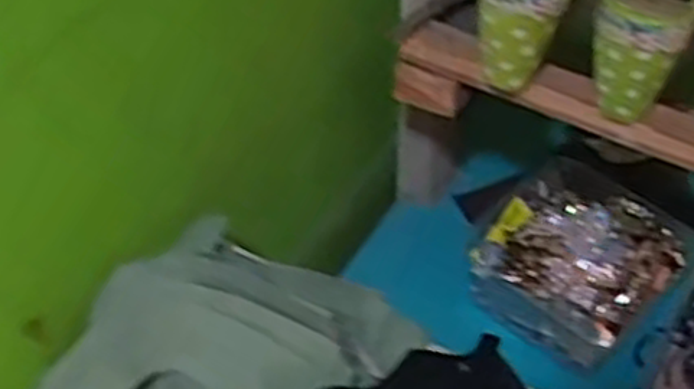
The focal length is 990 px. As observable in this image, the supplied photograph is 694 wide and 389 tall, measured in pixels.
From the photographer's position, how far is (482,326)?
0.89 metres

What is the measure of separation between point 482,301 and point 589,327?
0.345 feet

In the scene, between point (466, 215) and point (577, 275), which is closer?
point (577, 275)

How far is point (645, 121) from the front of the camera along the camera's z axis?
658 millimetres

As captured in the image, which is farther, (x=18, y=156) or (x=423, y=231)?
(x=423, y=231)

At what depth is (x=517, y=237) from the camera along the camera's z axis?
83.7 centimetres

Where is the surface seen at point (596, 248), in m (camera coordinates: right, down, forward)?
(0.212, 0.046, 0.822)

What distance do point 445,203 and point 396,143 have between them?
8.2 centimetres

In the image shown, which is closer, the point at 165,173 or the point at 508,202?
the point at 165,173

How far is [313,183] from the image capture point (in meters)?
0.87

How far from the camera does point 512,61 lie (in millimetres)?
664

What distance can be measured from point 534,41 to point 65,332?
350 millimetres

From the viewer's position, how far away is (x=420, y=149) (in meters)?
0.91

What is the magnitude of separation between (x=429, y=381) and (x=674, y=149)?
0.23 meters

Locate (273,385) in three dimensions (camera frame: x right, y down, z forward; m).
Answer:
(-0.043, 0.114, 0.596)

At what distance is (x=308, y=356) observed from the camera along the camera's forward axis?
1.974ft

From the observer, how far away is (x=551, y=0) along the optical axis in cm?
62.4

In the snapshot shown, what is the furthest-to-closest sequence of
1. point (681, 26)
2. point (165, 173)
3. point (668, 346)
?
point (668, 346), point (165, 173), point (681, 26)

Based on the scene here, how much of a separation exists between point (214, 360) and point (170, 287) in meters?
0.05

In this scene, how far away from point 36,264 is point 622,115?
1.255ft

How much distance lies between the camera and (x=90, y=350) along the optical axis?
0.61 metres

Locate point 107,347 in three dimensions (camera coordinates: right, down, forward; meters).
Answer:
(-0.140, 0.091, 0.605)

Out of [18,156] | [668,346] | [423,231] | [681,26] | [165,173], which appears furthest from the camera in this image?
[423,231]
